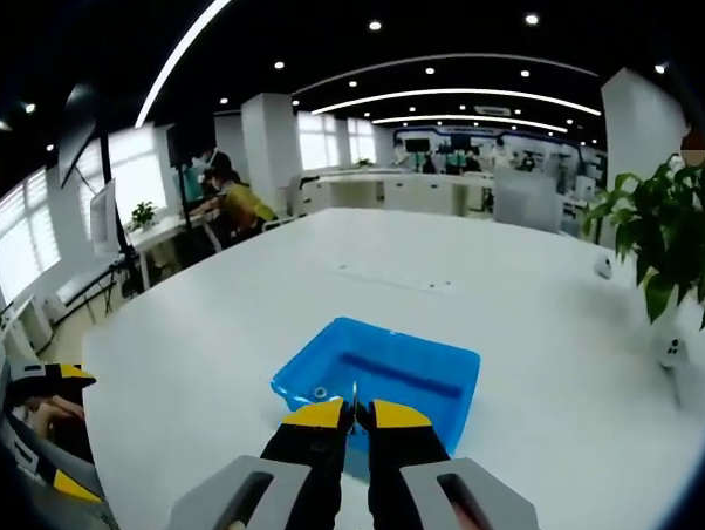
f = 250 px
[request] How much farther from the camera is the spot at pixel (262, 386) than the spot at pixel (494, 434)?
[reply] 8.9 centimeters.
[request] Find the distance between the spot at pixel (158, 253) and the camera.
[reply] 227.2 centimeters.
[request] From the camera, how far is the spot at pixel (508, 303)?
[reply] 35.9 centimeters.
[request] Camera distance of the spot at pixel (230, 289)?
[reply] 49.8 centimeters.
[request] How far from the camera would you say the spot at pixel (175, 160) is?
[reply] 139.8 centimeters.
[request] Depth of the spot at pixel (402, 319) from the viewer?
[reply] 35.9 centimeters.
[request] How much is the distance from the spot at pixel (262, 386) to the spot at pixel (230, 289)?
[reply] 30.5 centimeters.
